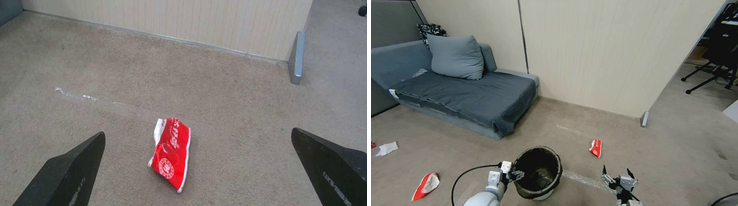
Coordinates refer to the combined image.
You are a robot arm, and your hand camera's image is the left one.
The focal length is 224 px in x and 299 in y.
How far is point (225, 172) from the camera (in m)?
0.571
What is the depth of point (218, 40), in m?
0.967
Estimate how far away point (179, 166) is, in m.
0.528
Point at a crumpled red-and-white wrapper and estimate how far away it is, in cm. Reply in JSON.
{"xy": [170, 153], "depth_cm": 53.5}
